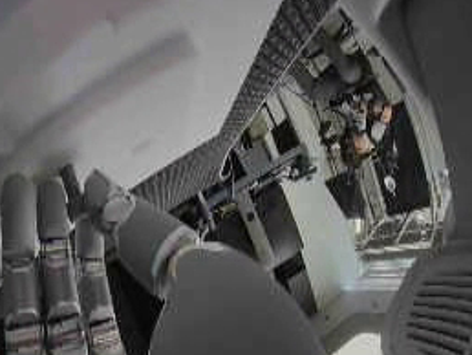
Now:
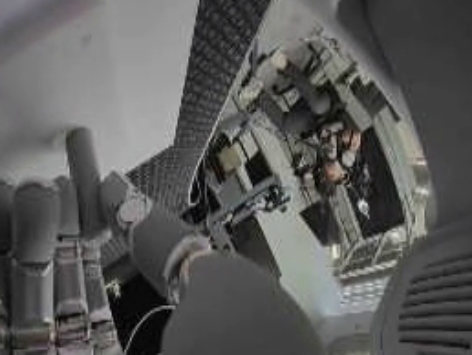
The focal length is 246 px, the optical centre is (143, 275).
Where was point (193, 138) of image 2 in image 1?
[234, 126]
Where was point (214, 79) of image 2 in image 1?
[262, 82]
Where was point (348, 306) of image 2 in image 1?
[367, 283]
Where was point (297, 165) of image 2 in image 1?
[324, 134]
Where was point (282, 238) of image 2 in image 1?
[306, 208]
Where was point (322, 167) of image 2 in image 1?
[350, 138]
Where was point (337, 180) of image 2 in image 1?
[364, 153]
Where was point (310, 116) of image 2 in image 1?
[339, 83]
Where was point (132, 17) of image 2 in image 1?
[211, 52]
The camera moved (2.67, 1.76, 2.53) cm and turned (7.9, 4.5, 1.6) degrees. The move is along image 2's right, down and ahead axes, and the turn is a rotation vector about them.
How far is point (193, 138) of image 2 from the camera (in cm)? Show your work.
Match in image 1: (234, 126)
Lens distortion: too large to triangulate
Depth by eye: about 26.1 cm
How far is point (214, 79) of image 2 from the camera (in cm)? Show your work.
Match in image 1: (262, 82)
Lens distortion: too large to triangulate
Depth by eye: about 17.2 cm
